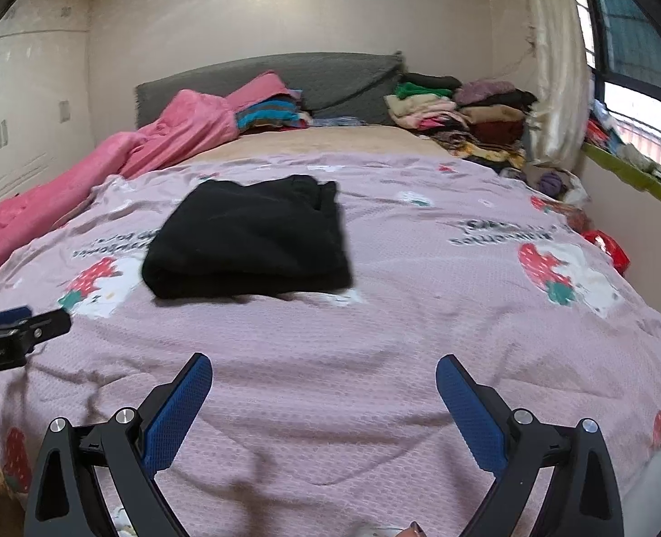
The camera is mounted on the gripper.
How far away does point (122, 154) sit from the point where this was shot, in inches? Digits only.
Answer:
29.8
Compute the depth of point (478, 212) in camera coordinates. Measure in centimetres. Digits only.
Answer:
40.6
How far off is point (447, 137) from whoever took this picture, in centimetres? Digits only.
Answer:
141.0
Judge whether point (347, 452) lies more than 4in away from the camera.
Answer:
Yes.
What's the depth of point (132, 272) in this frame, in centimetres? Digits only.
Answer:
28.1
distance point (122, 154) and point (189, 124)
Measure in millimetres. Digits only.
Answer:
404
